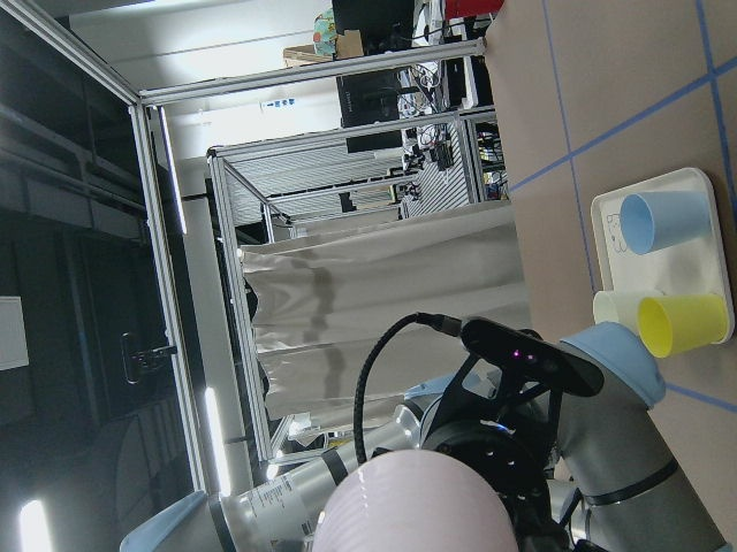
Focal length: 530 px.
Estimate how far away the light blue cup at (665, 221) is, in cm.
62.8
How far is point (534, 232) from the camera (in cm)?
125.9
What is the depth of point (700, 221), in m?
0.63
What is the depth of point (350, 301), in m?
2.00
